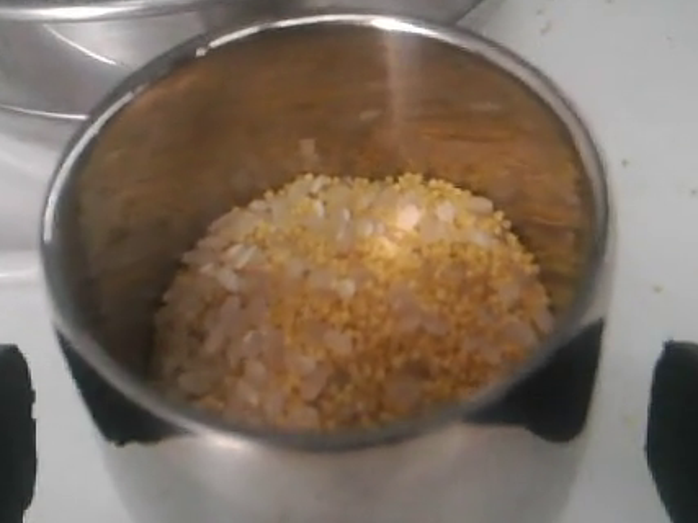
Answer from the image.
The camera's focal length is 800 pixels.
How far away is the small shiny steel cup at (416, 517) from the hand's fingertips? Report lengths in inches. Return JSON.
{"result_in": 1.4}

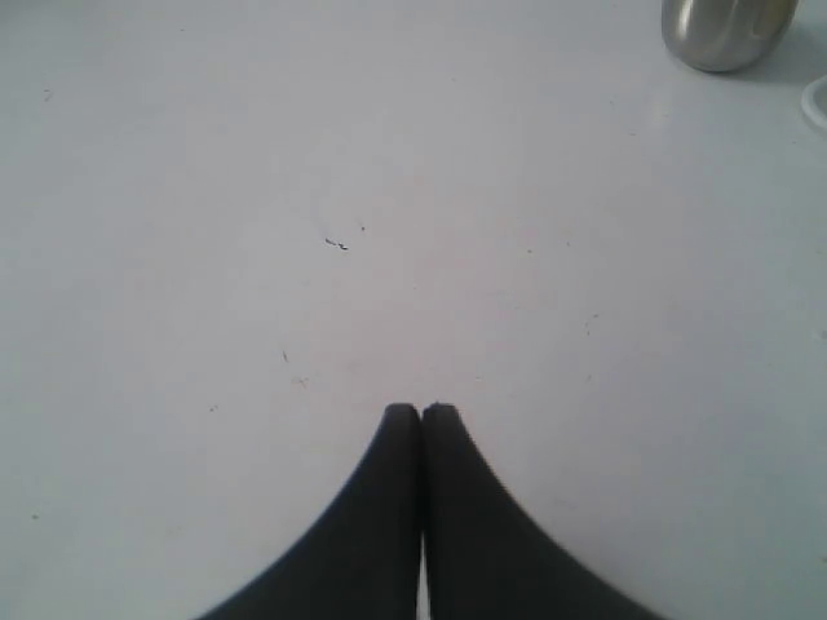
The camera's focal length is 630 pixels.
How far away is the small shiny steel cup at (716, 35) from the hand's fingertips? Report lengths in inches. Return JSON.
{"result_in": 13.6}

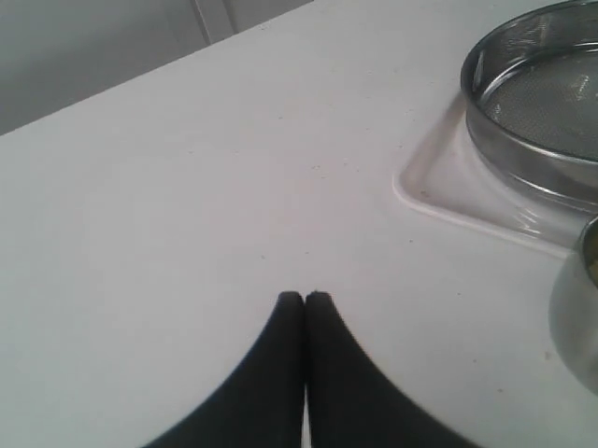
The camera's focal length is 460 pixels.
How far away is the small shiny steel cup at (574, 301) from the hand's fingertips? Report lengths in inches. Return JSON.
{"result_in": 5.1}

